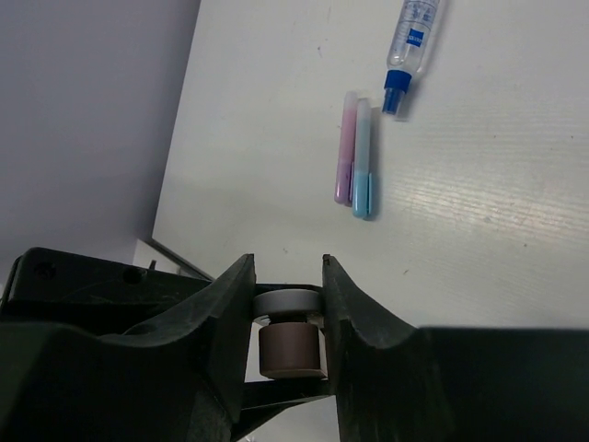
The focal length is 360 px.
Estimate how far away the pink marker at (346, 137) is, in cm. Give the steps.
Real size ≈ 11.6 cm
Edges: (342, 202), (350, 92)
Size in pixels = sqrt((350 - 342)^2 + (202 - 92)^2) = 110 px
Depth = focal length * real size / size in pixels = 360 * 11.6 / 110 = 38.0 cm
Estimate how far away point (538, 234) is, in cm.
25.7
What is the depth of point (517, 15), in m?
0.284
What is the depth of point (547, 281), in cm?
25.0
